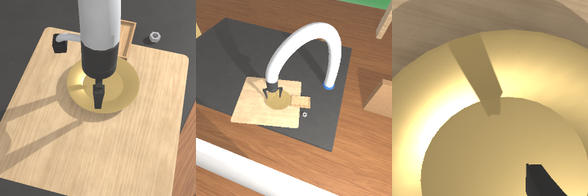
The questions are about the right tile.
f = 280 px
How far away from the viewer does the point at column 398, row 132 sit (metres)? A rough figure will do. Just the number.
0.16
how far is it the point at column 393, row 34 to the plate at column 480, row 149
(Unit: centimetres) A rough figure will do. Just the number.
8
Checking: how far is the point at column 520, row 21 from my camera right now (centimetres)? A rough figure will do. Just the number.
16
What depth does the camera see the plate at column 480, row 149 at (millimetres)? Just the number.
172
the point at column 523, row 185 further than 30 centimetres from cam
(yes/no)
No.
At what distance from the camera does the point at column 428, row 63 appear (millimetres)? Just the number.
147
